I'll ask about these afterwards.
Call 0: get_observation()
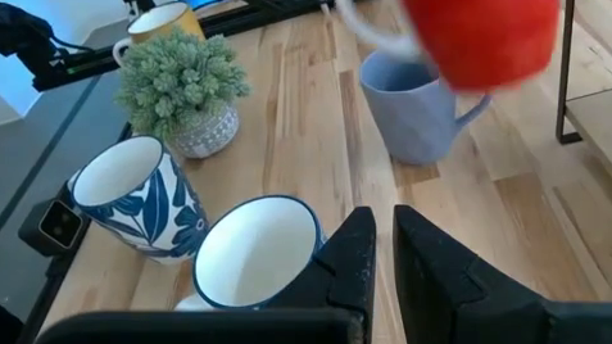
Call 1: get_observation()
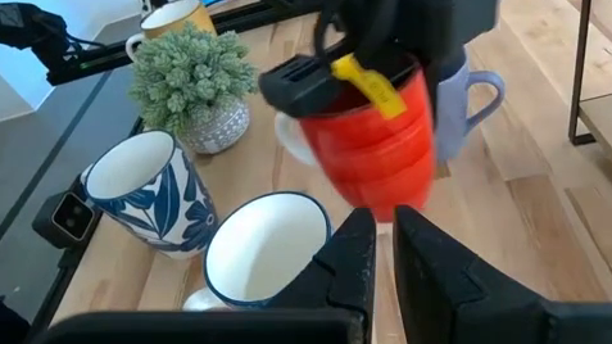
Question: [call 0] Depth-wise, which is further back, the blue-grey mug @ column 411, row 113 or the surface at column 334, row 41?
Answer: The surface at column 334, row 41.

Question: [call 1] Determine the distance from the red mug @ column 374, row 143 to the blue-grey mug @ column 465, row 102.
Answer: 6.1in.

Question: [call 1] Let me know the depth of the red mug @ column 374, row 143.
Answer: 9.9in.

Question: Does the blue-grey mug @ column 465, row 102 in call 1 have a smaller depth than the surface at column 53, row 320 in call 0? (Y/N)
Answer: Y.

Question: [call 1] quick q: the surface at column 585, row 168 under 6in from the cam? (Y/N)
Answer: N.

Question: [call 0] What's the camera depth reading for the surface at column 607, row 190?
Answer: 12.8in.

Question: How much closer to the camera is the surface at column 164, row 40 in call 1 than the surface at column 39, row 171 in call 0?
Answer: 78.0in.

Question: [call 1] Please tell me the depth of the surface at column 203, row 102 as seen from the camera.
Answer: 18.2in.

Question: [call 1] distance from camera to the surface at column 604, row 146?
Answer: 12.2in.

